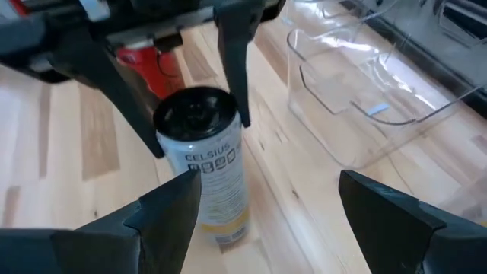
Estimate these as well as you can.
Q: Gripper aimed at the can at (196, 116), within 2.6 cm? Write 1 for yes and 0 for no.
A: 0
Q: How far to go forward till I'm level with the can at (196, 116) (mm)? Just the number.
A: 56
